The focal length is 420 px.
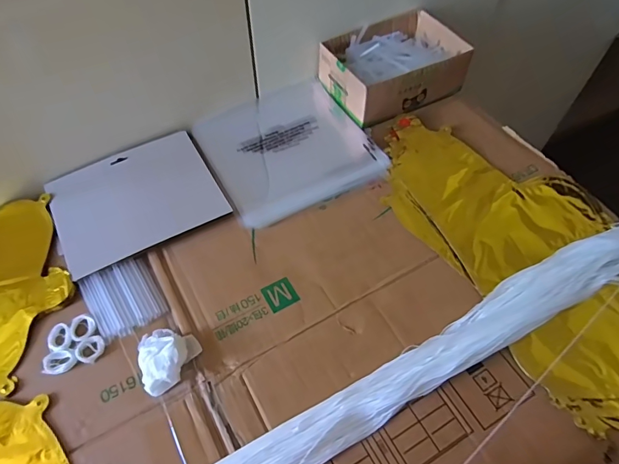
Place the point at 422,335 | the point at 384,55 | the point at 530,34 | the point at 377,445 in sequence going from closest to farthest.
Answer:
the point at 377,445
the point at 422,335
the point at 384,55
the point at 530,34

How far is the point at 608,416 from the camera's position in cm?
41.4

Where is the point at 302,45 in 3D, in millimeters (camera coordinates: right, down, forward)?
(-12, -291, 664)

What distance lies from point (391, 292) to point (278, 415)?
176mm

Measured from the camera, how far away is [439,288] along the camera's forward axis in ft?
1.561

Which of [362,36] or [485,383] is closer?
[485,383]

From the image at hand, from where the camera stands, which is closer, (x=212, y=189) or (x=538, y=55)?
(x=212, y=189)

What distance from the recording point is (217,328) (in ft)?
1.456

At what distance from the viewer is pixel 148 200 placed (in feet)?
1.746

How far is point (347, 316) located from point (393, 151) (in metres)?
0.254

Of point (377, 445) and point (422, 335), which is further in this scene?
point (422, 335)

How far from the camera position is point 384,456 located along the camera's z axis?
38.7cm

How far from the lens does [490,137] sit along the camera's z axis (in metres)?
0.609

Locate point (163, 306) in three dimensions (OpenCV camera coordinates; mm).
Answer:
(-161, 82, 459)

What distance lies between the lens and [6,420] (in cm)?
38.5

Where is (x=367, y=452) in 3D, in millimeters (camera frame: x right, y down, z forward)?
(52, 202, 388)

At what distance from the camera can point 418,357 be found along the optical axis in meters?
0.415

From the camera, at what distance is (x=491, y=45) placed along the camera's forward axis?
112.8 centimetres

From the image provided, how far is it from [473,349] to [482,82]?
39.81 inches

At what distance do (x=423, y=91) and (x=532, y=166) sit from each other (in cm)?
18.2

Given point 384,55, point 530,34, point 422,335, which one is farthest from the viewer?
point 530,34

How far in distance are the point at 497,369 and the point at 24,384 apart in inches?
18.62

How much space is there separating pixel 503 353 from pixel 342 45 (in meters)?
0.475
